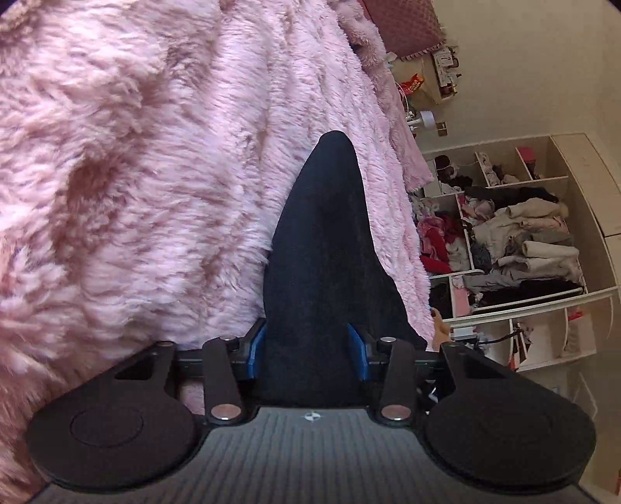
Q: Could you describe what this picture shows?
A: A gripper holds a piece of dark fabric over a fluffy pink blanket, with open shelves full of clothes in the background.
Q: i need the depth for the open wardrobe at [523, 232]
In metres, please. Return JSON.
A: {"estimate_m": 1.75}
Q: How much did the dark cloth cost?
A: I can't tell from the photo.
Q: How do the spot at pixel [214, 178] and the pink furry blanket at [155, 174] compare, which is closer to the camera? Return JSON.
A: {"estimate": "pink furry blanket at [155, 174]"}
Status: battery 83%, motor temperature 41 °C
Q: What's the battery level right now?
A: 83%
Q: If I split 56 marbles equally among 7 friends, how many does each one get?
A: Each friend gets 8 marbles.
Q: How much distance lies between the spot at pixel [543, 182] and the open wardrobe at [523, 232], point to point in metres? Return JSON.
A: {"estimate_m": 0.62}
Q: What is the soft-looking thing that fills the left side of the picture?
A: A fluffy pink blanket
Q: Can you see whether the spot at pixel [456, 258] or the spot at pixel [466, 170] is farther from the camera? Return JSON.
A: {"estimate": "spot at pixel [466, 170]"}
